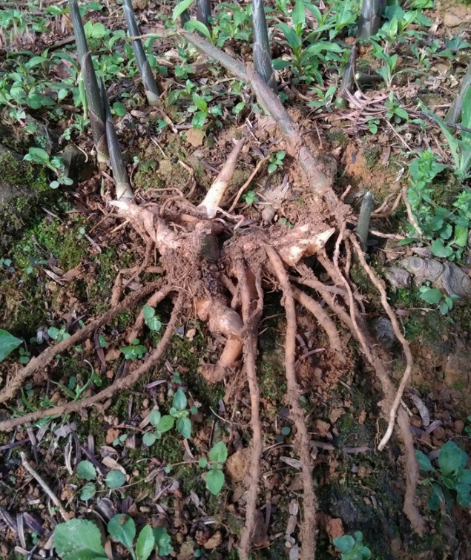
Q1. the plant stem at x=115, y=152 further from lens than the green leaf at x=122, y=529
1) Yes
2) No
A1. 1)

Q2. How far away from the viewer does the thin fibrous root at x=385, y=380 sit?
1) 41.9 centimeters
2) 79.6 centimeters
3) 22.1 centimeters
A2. 1)

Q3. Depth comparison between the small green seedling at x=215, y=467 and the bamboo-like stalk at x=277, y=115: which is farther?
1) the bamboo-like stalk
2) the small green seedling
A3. 1)

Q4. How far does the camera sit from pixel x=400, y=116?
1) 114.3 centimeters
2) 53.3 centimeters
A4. 2)

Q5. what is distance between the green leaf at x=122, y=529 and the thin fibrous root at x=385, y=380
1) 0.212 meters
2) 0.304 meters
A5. 1)

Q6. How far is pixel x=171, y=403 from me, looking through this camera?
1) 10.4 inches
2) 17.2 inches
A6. 2)

